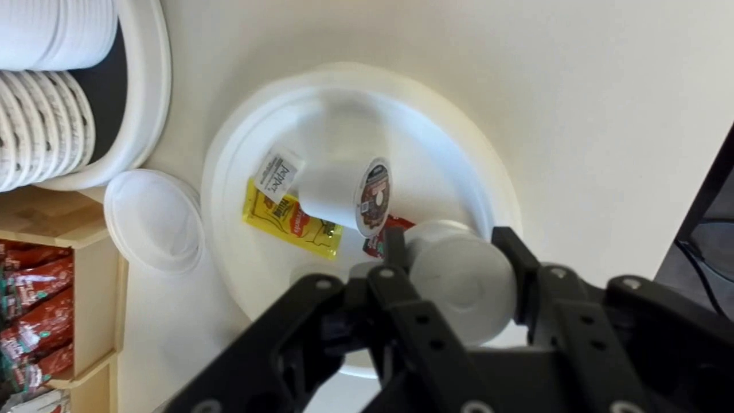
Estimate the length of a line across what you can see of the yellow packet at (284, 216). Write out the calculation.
Real span ≈ 7.7 cm
Edges: (245, 199), (339, 240)
Span in pixels = √((339 − 245)² + (240 − 199)²) = 103 px
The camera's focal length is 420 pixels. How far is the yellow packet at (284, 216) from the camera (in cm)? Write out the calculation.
Distance = focal length × real span ÷ span in pixels = 420 × 7.7 ÷ 103 = 31.4 cm
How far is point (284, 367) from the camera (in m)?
0.092
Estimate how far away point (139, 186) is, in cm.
33.2
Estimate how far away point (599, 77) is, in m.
0.223
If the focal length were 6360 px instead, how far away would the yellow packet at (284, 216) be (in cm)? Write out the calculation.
Distance = focal length × real span ÷ span in pixels = 6360 × 7.7 ÷ 103 = 475.5 cm
